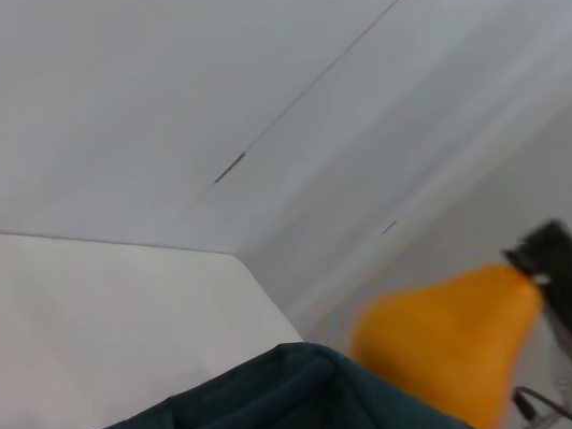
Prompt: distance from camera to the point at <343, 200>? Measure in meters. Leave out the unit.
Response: 1.013

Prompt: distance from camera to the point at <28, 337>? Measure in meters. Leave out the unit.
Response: 0.457

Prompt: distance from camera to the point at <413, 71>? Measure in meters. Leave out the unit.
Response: 0.783

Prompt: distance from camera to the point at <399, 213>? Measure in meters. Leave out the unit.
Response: 1.338

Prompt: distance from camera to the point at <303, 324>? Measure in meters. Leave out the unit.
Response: 1.638

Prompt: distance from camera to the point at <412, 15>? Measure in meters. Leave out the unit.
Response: 0.666

